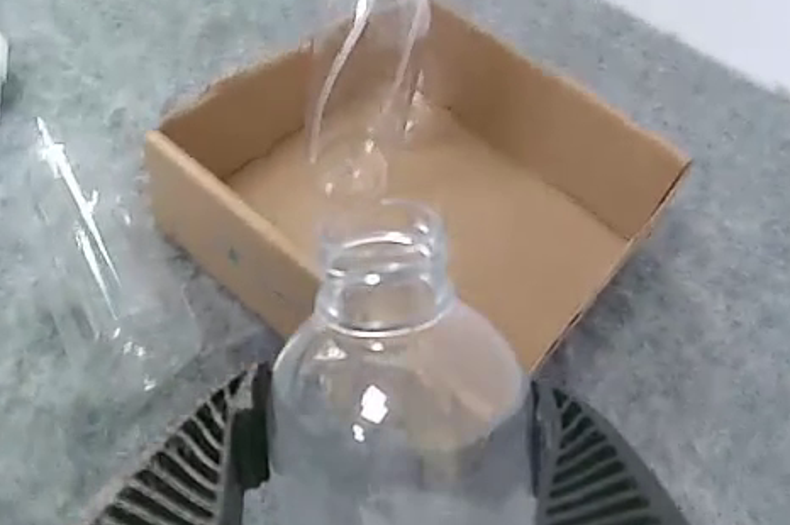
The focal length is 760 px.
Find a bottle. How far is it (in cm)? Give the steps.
Position in the image: (400, 403)
Edge pixels: (270, 428), (529, 419)
Size in pixels = √((529 − 270)² + (428 − 419)²) = 259 px
Actual size ≈ 4.2 cm
Distance from the camera = focal length × actual size / size in pixels = 760 × 4.2 / 259 = 12.3 cm
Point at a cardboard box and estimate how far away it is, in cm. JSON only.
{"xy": [546, 187], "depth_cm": 35.9}
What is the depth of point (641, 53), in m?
0.44
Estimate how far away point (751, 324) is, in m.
0.34
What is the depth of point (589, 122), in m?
0.33
